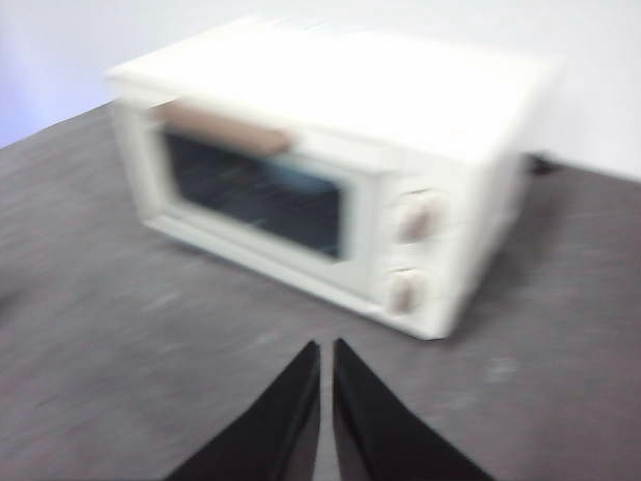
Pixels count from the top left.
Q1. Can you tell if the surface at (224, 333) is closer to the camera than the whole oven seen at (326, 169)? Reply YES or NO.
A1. NO

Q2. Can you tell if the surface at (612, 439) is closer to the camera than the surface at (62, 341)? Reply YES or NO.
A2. YES

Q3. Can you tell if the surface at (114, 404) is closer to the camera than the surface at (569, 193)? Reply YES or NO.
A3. YES

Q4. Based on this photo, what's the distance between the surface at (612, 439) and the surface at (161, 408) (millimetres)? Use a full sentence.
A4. The surface at (612, 439) and the surface at (161, 408) are 359 millimetres apart.

